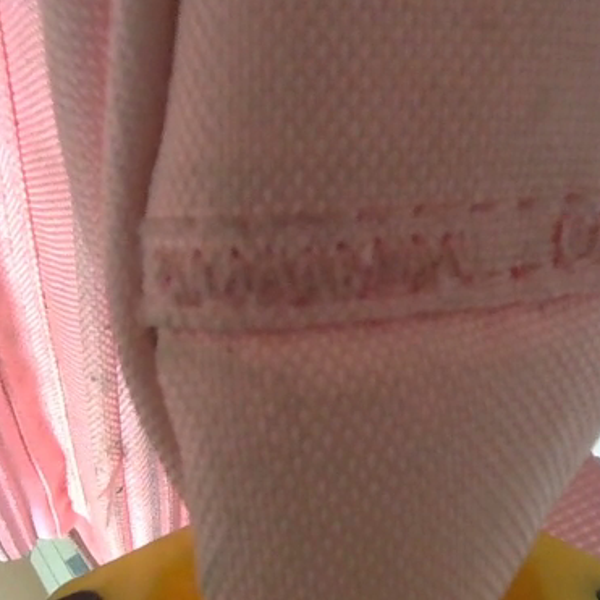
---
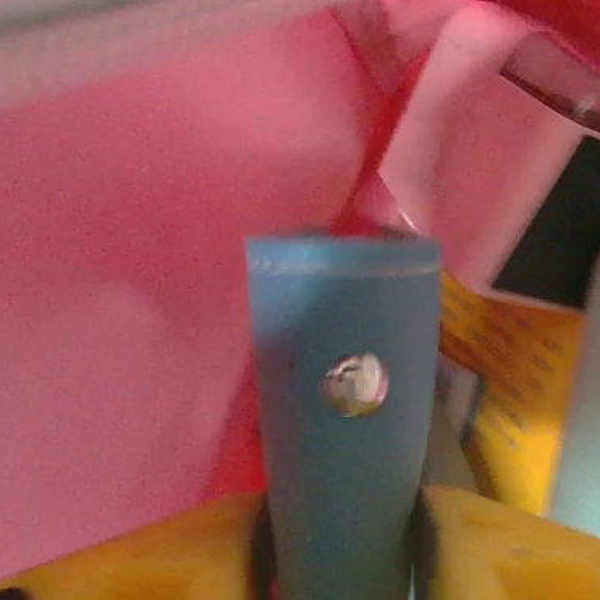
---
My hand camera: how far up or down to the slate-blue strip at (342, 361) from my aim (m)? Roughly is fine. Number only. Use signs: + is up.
0.03

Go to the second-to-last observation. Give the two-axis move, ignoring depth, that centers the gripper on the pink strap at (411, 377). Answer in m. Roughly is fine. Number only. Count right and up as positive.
[0.00, 0.04]

